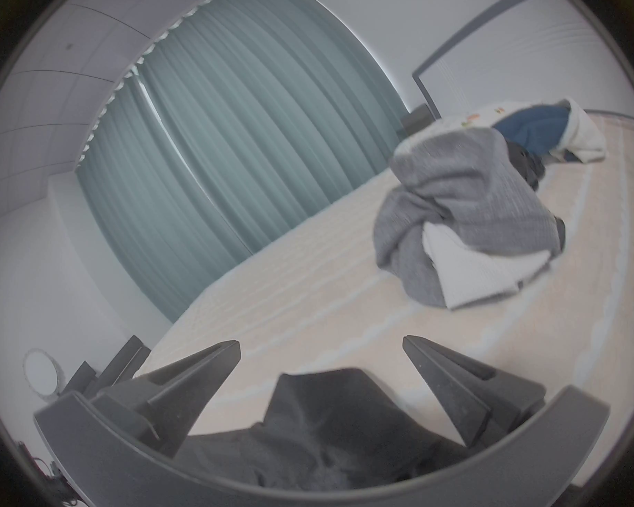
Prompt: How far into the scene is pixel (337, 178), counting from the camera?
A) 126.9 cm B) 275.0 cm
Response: A)

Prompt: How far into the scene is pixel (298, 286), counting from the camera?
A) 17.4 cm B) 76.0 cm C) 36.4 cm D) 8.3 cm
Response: C)

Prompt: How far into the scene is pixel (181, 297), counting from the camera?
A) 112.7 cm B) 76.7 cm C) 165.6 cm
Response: C)

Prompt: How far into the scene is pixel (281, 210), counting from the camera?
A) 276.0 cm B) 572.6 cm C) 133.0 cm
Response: C)

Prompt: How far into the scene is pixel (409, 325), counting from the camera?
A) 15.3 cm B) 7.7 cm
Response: A)

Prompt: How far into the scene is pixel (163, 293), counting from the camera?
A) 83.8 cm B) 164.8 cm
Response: B)

